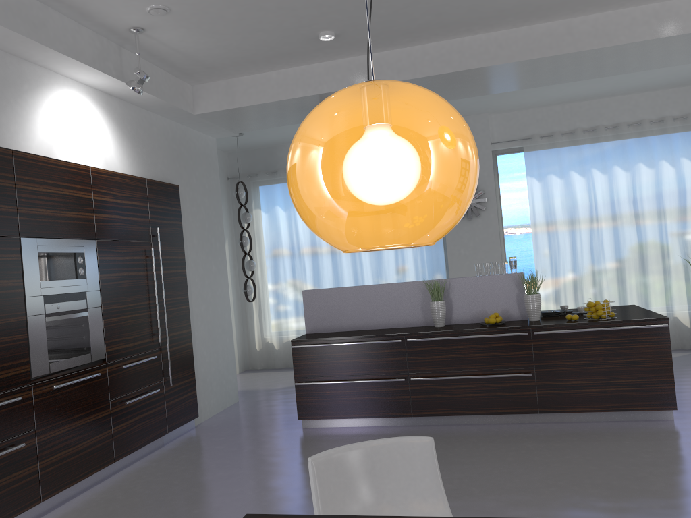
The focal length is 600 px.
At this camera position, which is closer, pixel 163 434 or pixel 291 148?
pixel 291 148

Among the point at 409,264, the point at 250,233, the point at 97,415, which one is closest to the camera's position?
the point at 97,415

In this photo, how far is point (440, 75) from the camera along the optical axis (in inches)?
219

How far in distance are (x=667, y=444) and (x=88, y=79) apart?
527cm

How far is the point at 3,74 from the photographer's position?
4.13m

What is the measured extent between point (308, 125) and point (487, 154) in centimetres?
785

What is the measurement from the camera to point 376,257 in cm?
896

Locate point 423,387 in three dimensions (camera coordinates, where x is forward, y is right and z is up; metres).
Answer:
(5.40, 0.70, -1.16)

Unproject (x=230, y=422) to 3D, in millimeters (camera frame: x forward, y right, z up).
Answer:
(6213, -1195, -1699)

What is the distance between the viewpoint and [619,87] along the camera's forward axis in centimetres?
773

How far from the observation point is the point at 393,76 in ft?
18.5

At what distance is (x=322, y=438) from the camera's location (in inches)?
209

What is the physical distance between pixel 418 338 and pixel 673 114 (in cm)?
530

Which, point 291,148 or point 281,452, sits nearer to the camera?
point 291,148

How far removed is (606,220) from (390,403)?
4543 mm

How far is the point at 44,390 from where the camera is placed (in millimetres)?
4147

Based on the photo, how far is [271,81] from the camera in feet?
19.5

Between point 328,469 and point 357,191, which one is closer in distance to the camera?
point 357,191

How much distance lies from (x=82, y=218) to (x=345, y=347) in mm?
2515

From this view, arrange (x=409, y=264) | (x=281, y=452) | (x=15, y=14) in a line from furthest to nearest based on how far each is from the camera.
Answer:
(x=409, y=264)
(x=281, y=452)
(x=15, y=14)

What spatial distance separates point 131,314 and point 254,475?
1.78 m

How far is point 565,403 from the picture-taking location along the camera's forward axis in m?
5.11

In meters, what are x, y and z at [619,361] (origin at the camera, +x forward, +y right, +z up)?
(5.00, 2.29, -0.85)
